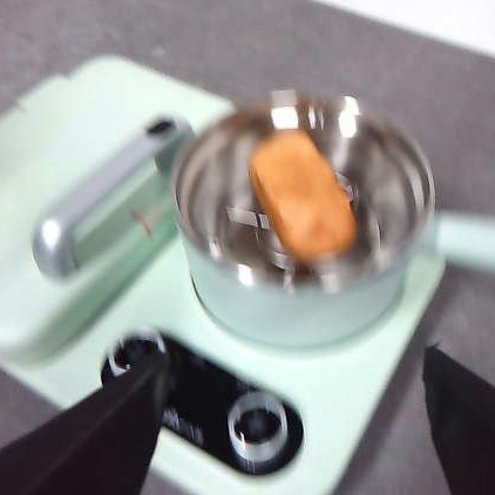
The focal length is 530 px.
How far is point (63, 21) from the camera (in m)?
0.657
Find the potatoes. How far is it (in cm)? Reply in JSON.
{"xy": [303, 194], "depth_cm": 32.0}
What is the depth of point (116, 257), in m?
0.347
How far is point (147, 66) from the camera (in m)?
0.608
